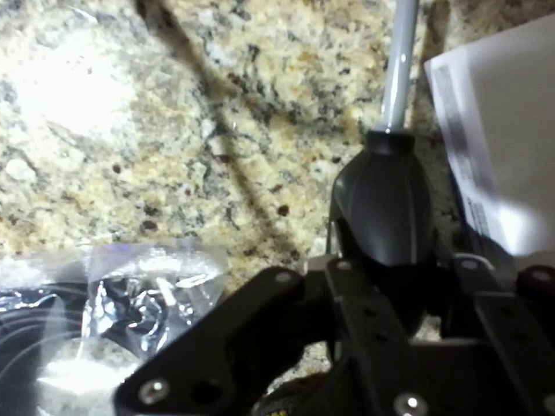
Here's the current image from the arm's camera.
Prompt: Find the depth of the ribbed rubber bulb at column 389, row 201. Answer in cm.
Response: Looks like 13.7 centimeters.

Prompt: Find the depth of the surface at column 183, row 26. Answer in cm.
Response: Looks like 17.6 centimeters.

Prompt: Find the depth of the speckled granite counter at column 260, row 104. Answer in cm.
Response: Looks like 18.2 centimeters.

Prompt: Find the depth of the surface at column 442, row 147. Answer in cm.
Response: Looks like 18.1 centimeters.

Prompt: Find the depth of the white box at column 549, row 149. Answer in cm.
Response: Looks like 12.9 centimeters.

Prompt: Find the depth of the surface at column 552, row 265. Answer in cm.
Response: Looks like 14.0 centimeters.

